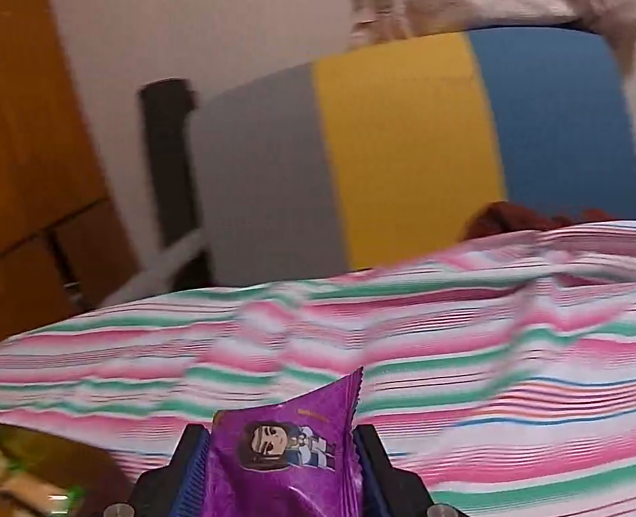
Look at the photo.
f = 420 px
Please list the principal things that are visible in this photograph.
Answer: A purple packet, dark gripper jaws, a striped cloth, a panel in grey, yellow and blue, and a partly visible gold-coloured object are in view.
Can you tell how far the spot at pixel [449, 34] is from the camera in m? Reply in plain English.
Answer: It's roughly 0.858 meters from the lens.
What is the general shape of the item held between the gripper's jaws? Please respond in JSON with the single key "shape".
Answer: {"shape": "pillow-like with a pointed upper corner"}
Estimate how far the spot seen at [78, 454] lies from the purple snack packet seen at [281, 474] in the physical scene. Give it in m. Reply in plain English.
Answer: roughly 0.262 meters
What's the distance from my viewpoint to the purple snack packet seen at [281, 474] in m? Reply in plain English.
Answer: Looks like 0.089 meters.
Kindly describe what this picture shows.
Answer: A gripper holds a purple packet bearing a cartoon figure above a pink, green and white striped cloth, with a grey, yellow and blue panel behind it.
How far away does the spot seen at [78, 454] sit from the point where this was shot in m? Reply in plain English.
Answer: Approximately 0.256 meters.
